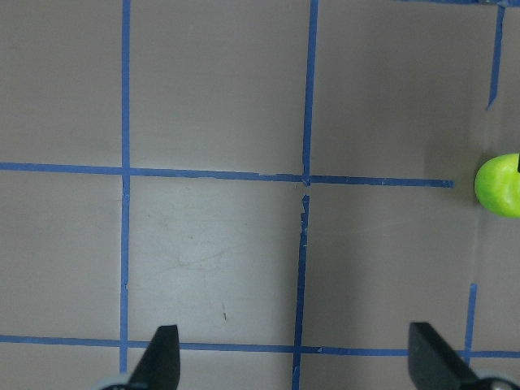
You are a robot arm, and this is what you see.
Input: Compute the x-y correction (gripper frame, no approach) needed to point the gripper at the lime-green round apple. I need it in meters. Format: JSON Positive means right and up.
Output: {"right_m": 0.268, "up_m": 0.043}
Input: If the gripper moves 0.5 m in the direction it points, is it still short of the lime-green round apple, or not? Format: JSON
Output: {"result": false}
